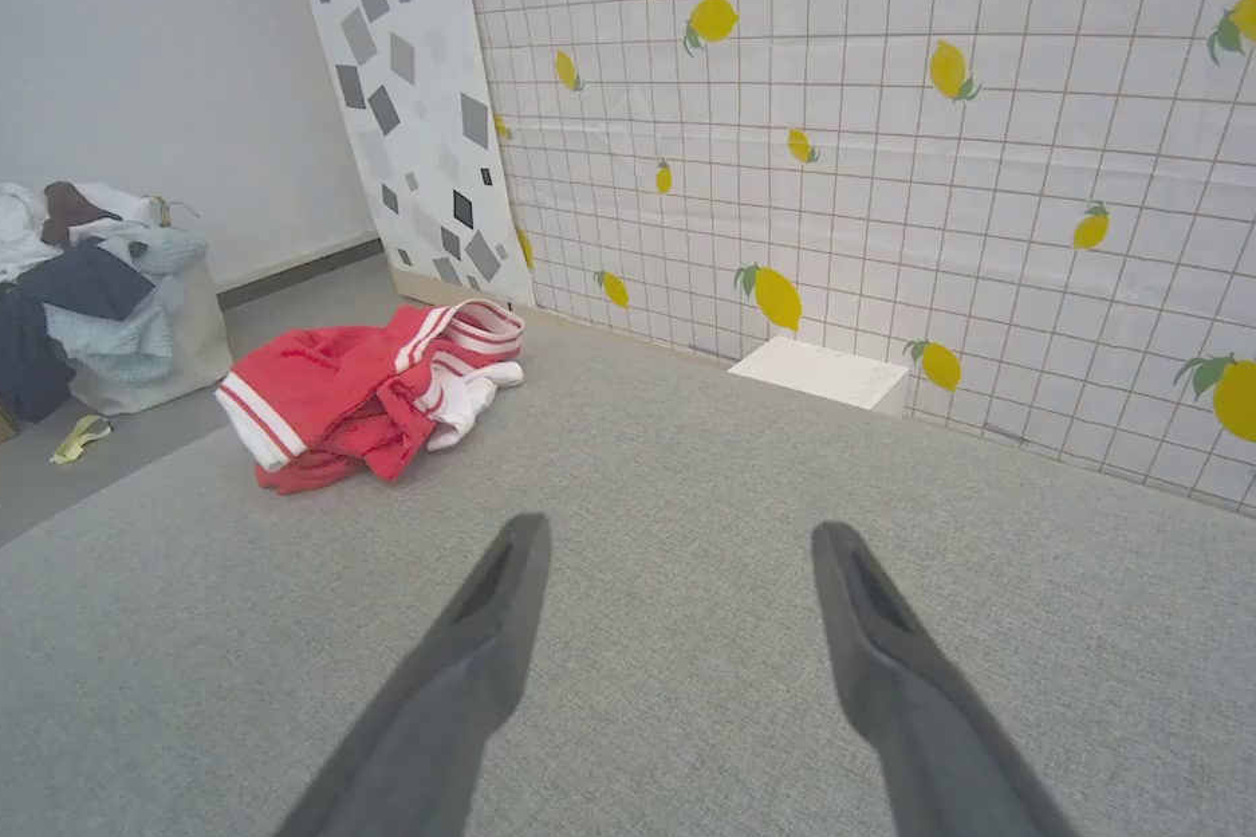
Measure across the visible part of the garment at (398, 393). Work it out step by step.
Physical span ≈ 18.3 cm
Opposite edges: (235, 430), (514, 367)
Span in the image = √((514 − 235)² + (430 − 367)²) = 286 px
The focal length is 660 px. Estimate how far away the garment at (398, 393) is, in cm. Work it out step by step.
Depth = focal length × physical span / span in the image = 660 × 18.3 / 286 = 42.2 cm
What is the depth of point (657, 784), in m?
0.234
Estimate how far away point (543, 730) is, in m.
0.255
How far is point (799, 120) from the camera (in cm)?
84.1
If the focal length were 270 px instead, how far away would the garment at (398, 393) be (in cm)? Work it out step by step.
Depth = focal length × physical span / span in the image = 270 × 18.3 / 286 = 17.3 cm
